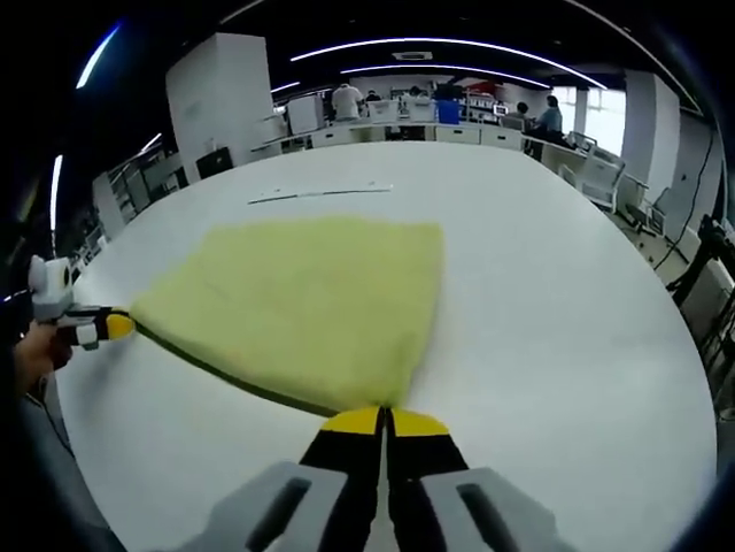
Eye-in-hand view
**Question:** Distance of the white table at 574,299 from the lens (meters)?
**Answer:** Looks like 0.159 meters.

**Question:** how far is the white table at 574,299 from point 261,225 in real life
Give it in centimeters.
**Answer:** About 37.4 centimeters apart.

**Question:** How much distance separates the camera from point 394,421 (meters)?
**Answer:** Roughly 0.092 meters.

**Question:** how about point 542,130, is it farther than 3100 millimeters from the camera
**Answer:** no

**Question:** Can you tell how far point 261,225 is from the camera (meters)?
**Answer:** I'd say 0.299 meters.

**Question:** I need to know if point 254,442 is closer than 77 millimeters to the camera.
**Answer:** no

